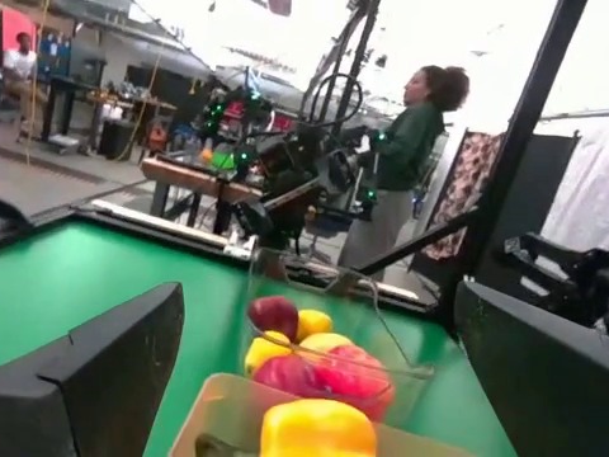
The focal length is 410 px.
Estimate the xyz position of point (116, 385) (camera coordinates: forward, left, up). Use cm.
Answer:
(7.1, 3.3, -2.8)

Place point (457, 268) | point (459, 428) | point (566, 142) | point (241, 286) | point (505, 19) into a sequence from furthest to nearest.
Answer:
point (505, 19)
point (566, 142)
point (457, 268)
point (241, 286)
point (459, 428)

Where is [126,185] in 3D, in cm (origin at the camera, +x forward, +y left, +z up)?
(455.3, 201.7, 48.0)

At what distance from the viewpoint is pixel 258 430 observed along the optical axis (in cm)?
32.0

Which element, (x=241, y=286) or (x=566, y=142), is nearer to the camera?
(x=241, y=286)

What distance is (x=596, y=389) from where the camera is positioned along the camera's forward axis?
67 millimetres

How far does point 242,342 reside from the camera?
1.473 ft

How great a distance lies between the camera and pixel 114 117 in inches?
198.82

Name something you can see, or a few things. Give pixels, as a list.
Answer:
- person (405, 141)

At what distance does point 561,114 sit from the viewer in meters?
3.734

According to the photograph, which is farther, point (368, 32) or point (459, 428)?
point (368, 32)

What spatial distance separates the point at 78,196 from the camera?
3787mm

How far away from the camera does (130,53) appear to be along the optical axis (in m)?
4.977

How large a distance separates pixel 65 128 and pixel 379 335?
5.584 m

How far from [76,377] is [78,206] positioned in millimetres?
819

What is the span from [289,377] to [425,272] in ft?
14.865

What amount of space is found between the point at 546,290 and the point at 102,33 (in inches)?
218.73

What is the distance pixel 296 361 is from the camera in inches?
14.97
